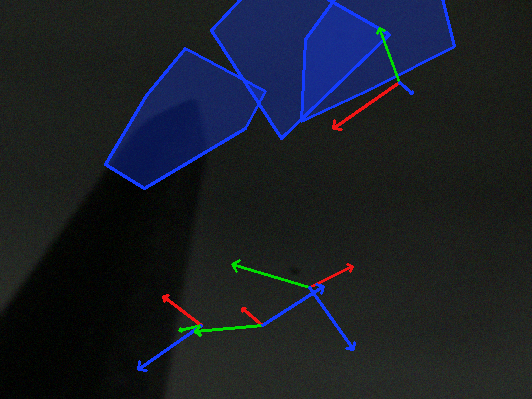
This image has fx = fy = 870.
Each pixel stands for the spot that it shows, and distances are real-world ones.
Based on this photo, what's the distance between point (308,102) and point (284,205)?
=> 0.017 metres
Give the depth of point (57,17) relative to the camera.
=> 0.128 metres
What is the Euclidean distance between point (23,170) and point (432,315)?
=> 0.068 metres
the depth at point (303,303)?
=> 0.141 metres
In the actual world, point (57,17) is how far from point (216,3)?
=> 0.023 metres
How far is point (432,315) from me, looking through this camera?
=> 0.138 metres
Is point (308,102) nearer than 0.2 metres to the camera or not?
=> yes
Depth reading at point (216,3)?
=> 0.122 metres
